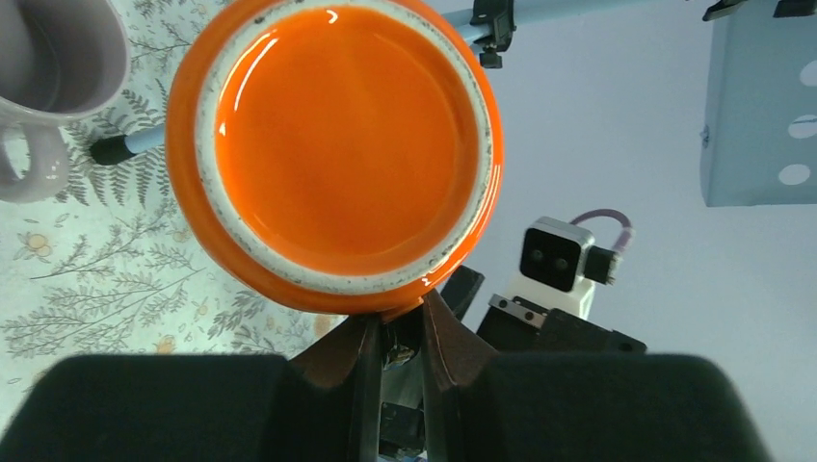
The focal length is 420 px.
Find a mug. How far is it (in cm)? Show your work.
Pixel: (332, 143)
Edges: (167, 160), (502, 160)
Apparent size = 502 - 167 = 335 px
Actual size ≈ 7.6 cm
Distance = focal length × actual size / apparent size = 420 × 7.6 / 335 = 9.5 cm
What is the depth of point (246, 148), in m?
0.095
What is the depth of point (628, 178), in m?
0.649
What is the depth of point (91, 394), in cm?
3.2
